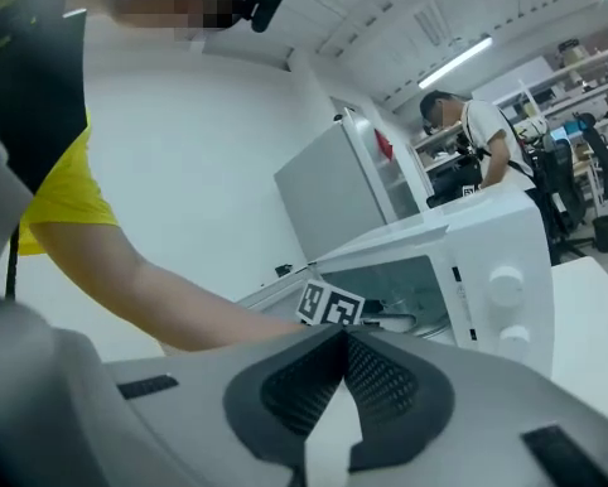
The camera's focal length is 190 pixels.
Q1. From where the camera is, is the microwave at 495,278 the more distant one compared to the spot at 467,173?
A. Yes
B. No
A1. B.

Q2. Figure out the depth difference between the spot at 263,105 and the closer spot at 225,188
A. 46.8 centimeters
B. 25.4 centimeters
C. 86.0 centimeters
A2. B.

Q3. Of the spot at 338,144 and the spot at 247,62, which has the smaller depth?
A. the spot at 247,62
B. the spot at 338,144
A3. B.

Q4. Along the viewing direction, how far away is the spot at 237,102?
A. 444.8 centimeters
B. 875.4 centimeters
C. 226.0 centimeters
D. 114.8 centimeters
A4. D.

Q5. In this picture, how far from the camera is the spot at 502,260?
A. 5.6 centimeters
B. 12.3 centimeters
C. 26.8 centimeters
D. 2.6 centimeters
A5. B.

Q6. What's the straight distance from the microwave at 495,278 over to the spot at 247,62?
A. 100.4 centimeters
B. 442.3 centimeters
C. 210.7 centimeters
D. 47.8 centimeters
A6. C.

